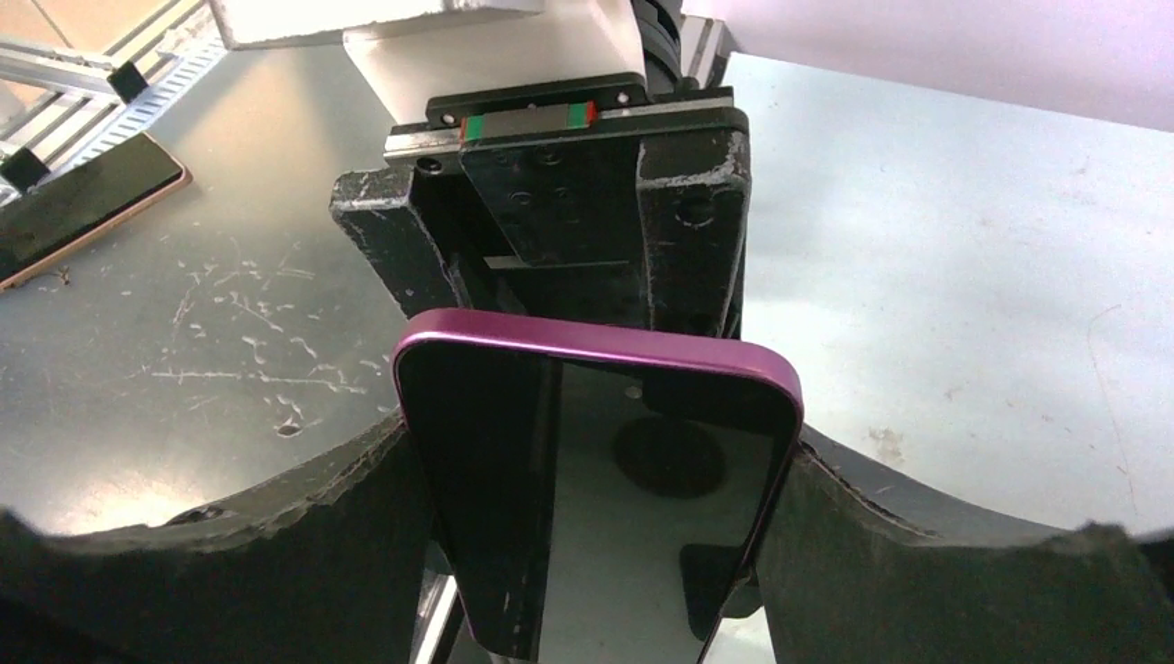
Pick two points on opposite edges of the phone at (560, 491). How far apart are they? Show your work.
True size ≈ 6.6 cm
Edge pixels: (426, 476), (765, 515)
Size in pixels = √((765 − 426)² + (515 − 476)²) = 341 px
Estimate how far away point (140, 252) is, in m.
0.446
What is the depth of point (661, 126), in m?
0.117
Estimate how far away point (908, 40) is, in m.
0.591
